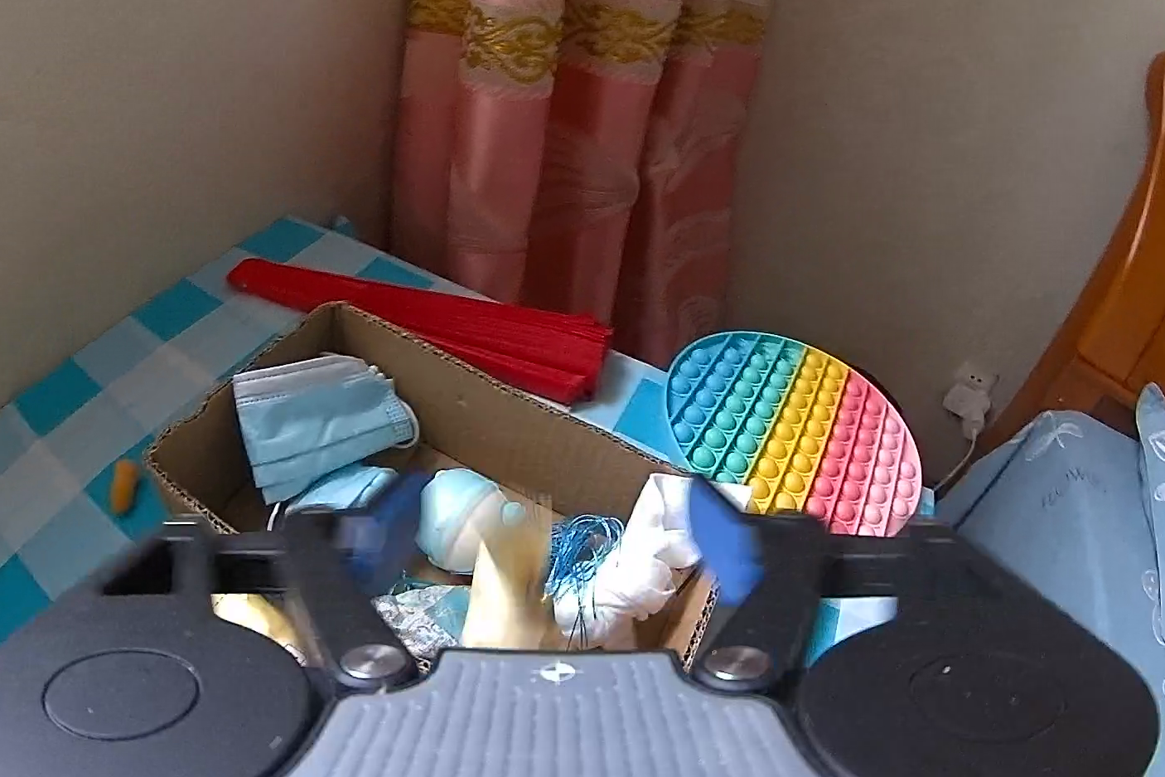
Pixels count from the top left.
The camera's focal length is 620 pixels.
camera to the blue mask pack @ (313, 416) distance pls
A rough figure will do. 26 centimetres
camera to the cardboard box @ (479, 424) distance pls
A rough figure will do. 30 centimetres
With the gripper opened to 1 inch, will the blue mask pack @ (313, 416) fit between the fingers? no
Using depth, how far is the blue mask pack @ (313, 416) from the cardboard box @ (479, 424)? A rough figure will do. 8 centimetres
